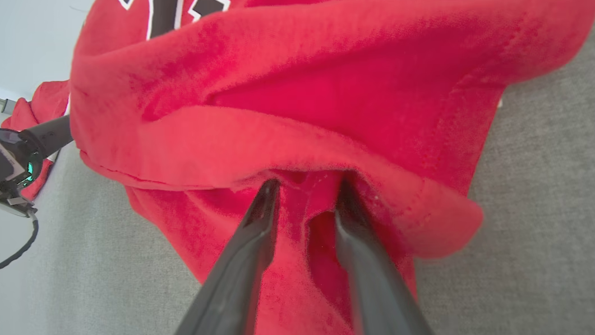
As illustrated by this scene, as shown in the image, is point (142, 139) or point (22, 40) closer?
point (142, 139)

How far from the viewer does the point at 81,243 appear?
0.833ft

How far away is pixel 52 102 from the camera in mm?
389

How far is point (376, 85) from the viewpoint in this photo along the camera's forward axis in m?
0.090

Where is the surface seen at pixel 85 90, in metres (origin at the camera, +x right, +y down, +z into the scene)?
(-0.109, -0.039, 0.142)

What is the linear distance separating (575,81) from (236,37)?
0.111 meters

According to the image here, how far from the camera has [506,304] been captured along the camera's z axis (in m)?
0.082

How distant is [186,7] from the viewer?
0.424ft

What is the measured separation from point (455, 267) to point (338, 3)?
92 mm

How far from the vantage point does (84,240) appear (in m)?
0.251

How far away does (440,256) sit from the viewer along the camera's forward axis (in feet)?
0.297

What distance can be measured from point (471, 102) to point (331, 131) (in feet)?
0.156

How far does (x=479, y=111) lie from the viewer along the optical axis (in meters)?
0.086

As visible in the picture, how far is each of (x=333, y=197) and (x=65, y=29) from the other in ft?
2.544

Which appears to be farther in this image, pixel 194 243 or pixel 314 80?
pixel 194 243

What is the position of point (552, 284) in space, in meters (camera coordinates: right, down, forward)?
(0.076, 0.035, 0.076)

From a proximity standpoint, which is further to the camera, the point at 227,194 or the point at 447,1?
the point at 227,194

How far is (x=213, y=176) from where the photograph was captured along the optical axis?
0.101m

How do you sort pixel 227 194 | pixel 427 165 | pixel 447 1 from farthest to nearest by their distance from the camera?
pixel 227 194 > pixel 427 165 > pixel 447 1

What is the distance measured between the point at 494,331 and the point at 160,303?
178mm

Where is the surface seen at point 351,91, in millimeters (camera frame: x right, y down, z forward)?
(19, -26, 93)

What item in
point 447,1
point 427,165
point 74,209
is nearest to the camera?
point 447,1

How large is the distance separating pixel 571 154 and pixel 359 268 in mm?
75
